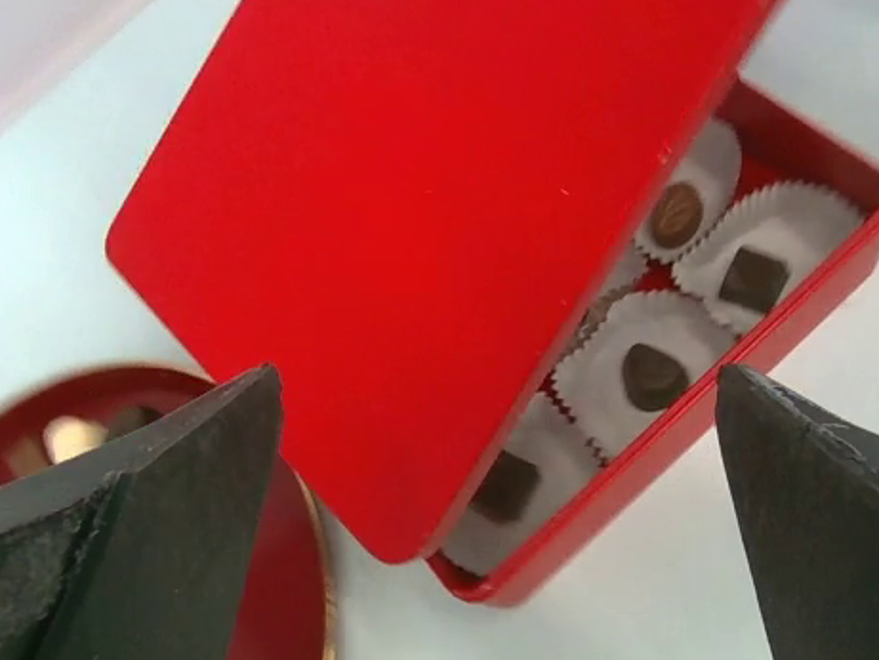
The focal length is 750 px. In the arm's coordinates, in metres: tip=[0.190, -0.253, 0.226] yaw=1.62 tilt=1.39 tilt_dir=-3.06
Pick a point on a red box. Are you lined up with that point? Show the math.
Red box: pixel (483, 42)
Spot straight below the gripper: (602, 563)
Gap right in the picture ≈ -0.009 m
Gap up in the picture ≈ 0.126 m
Picture right, in the arm's axes = (cos(yaw), sin(yaw)) = (cos(1.62), sin(1.62)) = (-0.049, 0.999)
Picture up, in the arm's axes = (-sin(yaw), cos(yaw)) = (-0.999, -0.049)
Move = gap right × picture right + gap up × picture up = -0.009 × (-0.049, 0.999) + 0.126 × (-0.999, -0.049) = (-0.125, -0.015) m
Goal = tip + move = (0.190, -0.253) + (-0.125, -0.015) = (0.065, -0.268) m
Distance to move = √((-0.125)² + (-0.015)²) = 0.126 m
Lined up (within 0.02 m)? 0.126 ≥ 0.02, so no
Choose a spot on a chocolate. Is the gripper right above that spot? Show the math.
Chocolate: pixel (656, 378)
Spot straight below the gripper: (602, 563)
Gap right in the picture ≈ 0.033 m
Gap up in the picture ≈ 0.077 m
Picture right, in the arm's axes = (cos(yaw), sin(yaw)) = (cos(1.62), sin(1.62)) = (-0.049, 0.999)
Picture up, in the arm's axes = (-sin(yaw), cos(yaw)) = (-0.999, -0.049)
Move = gap right × picture right + gap up × picture up = 0.033 × (-0.049, 0.999) + 0.077 × (-0.999, -0.049) = (-0.079, 0.029) m
Goal = tip + move = (0.190, -0.253) + (-0.079, 0.029) = (0.111, -0.224) m
Distance to move = √((-0.079)² + 0.029²) = 0.084 m
Lined up (within 0.02 m)? 0.084 ≥ 0.02, so no
